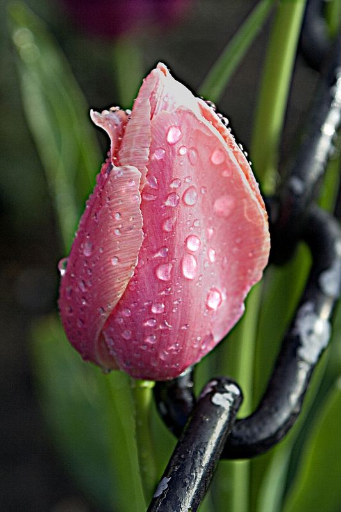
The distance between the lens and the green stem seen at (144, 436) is 0.218 m.
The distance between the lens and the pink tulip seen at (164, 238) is 0.189 m.
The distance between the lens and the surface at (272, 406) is 0.212 m.
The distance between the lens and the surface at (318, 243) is 0.249 m.
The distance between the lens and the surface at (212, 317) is 0.201 m.
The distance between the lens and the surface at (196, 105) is 0.186 m.
